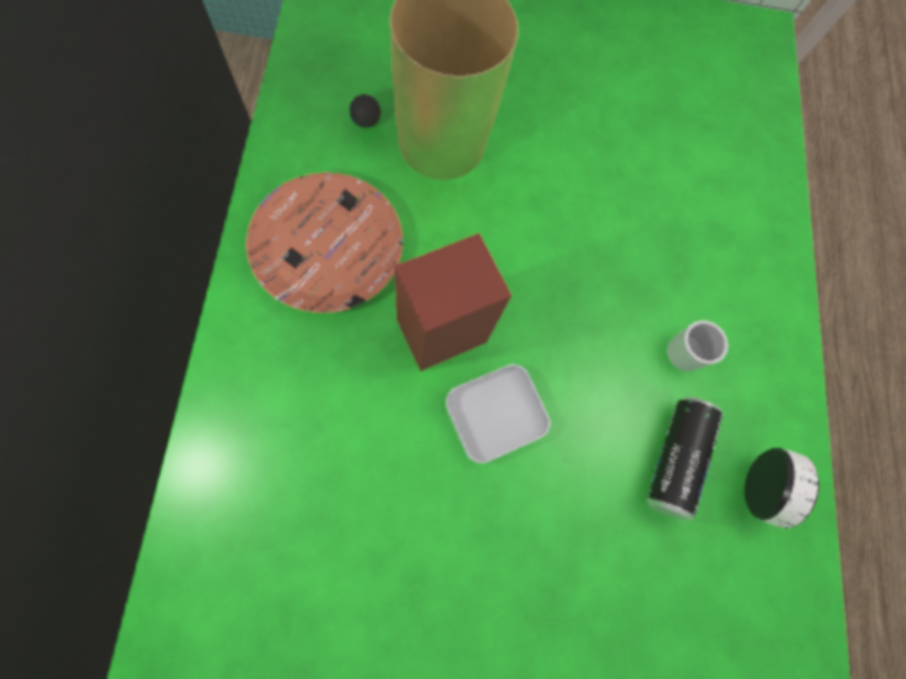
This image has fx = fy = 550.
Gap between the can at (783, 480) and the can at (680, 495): 2.3 inches
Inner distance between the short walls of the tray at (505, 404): 4.1 inches
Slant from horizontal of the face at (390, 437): 0 deg
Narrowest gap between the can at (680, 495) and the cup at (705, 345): 1.6 inches
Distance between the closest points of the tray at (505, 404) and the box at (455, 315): 1.5 inches
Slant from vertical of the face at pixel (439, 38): 2 deg
